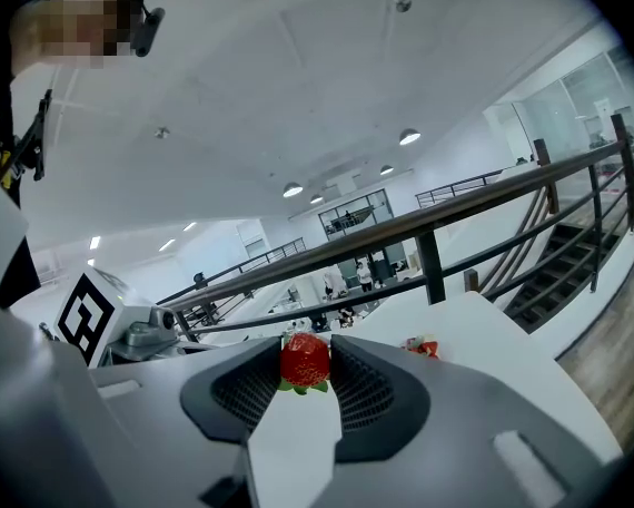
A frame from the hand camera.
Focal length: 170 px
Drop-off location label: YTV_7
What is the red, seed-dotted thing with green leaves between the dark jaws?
A strawberry
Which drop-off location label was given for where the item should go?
The drop-off location label is YTV_7.
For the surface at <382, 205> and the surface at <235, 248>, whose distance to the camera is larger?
the surface at <382, 205>
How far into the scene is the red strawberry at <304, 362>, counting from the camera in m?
0.09 meters
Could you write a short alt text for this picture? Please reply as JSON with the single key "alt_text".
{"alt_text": "A robotic gripper holds a red strawberry above a white table, with a railing and stairs in a bright indoor space behind."}
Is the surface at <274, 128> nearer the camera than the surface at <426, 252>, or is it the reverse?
the surface at <426, 252>
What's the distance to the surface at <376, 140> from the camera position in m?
4.46 meters
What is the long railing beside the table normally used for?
Keeping people from falling
